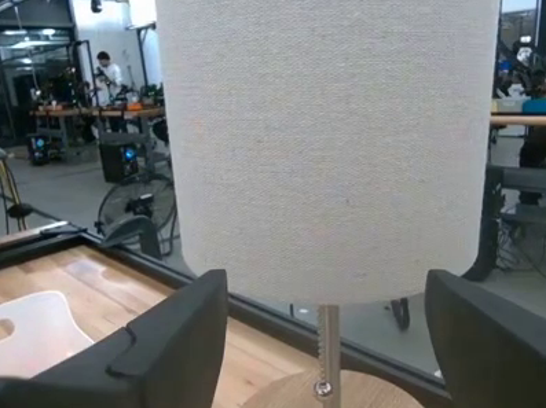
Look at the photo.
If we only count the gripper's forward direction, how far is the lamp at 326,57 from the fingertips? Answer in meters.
0.085 metres.
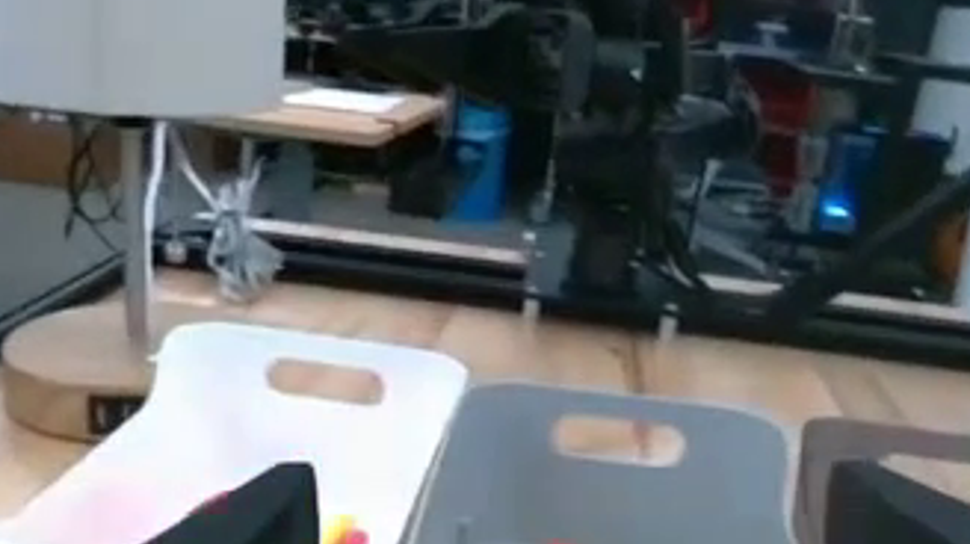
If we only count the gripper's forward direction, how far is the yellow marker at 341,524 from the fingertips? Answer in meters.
0.277 metres.
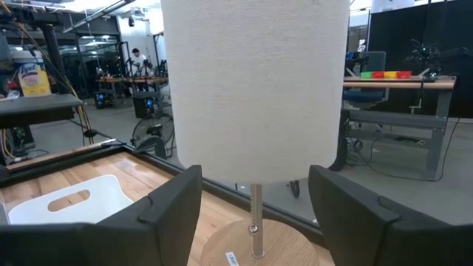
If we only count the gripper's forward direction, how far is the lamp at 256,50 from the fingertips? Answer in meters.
0.086 metres.
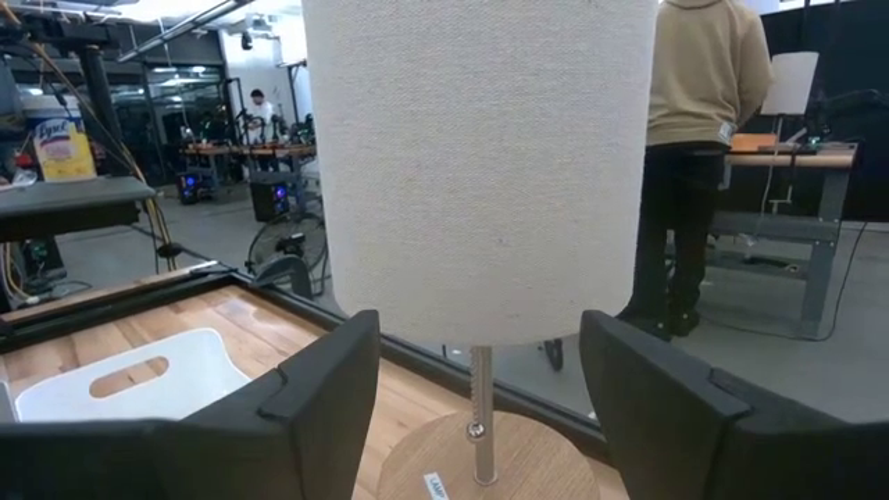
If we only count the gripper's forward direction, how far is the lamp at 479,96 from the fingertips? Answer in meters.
0.086 metres.
